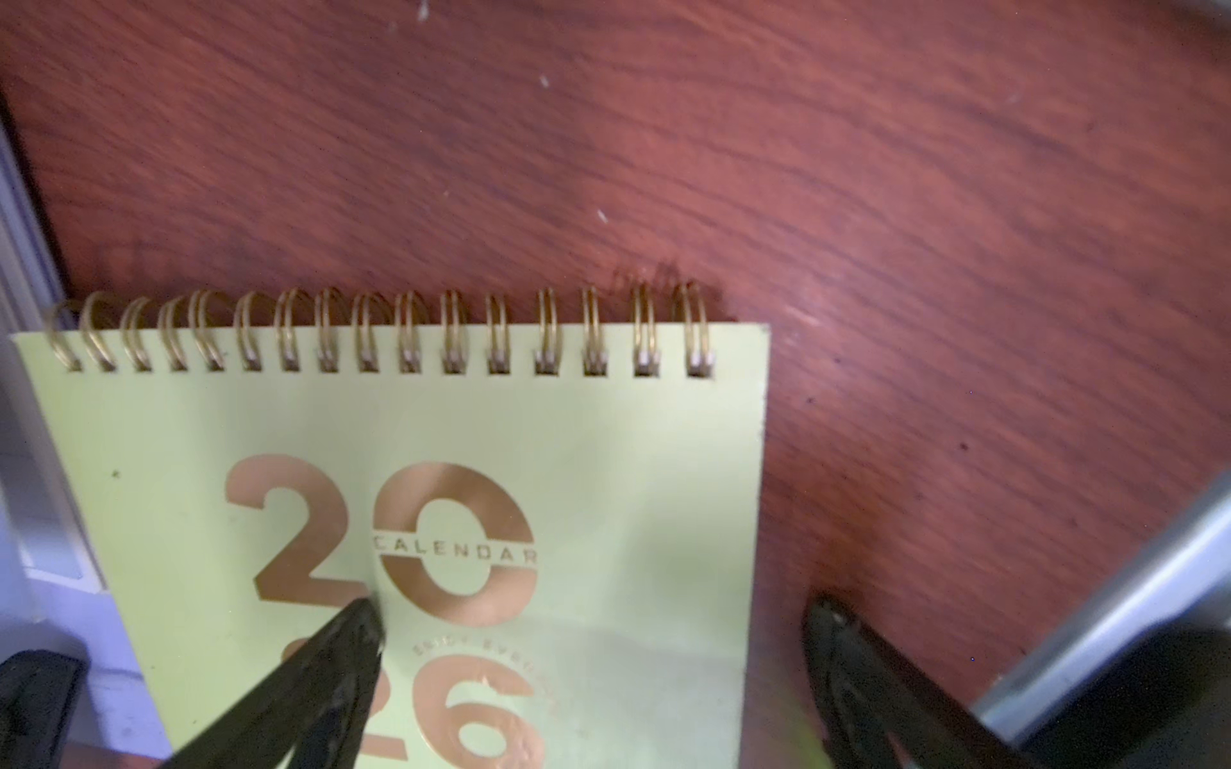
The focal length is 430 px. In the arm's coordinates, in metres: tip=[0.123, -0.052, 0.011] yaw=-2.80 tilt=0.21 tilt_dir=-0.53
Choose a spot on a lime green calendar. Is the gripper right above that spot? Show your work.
Lime green calendar: pixel (309, 452)
Going straight down, the gripper lands at: (599, 624)
Gap right in the picture ≈ -0.058 m
Gap up in the picture ≈ 0.038 m
Picture right, in the arm's axes = (cos(yaw), sin(yaw)) = (cos(-2.80), sin(-2.80)) = (-0.942, -0.335)
Picture up, in the arm's axes = (-sin(yaw), cos(yaw)) = (0.335, -0.942)
Move = gap right × picture right + gap up × picture up = -0.058 × (-0.942, -0.335) + 0.038 × (0.335, -0.942) = (0.067, -0.016) m
Target = tip + move = (0.123, -0.052) + (0.067, -0.016) = (0.190, -0.068) m
Length of the move = √(0.067² + (-0.016)²) = 0.069 m
Lined up (within 0.02 m)? 0.069 ≥ 0.02, so no
